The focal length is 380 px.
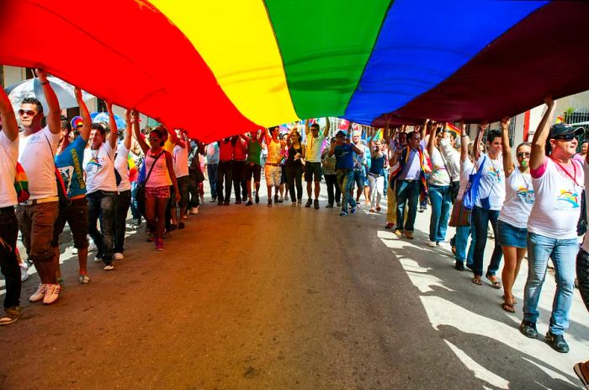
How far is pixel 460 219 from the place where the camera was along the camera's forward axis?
5441mm

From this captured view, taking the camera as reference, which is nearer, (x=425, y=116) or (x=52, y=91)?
(x=52, y=91)

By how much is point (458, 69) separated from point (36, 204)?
4466 millimetres

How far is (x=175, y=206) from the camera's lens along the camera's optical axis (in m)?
7.64

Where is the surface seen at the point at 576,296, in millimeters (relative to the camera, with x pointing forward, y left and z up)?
(4918, -3686, -1329)

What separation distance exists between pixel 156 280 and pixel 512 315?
13.9 feet

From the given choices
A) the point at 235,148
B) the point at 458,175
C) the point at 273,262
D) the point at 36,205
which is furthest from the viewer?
the point at 235,148

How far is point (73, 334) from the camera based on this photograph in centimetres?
338

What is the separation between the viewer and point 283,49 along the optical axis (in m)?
3.71

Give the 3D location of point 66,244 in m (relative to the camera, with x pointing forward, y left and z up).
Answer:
(6.46, 3.92, -0.85)

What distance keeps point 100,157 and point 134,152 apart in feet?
11.1

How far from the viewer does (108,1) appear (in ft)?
9.02

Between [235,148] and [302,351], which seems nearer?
[302,351]

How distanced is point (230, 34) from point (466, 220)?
4046mm

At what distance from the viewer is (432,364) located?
10.0ft

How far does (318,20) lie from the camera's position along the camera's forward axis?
3.04 m

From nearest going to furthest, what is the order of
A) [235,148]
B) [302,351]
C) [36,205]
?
1. [302,351]
2. [36,205]
3. [235,148]

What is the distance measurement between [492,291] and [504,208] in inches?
46.9

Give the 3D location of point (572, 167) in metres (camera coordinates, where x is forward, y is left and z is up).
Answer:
(3.55, -2.62, 0.26)

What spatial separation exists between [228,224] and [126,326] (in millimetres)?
4784

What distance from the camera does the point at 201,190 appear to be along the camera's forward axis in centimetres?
1120

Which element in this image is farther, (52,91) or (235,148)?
(235,148)

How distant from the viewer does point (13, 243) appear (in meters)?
3.61
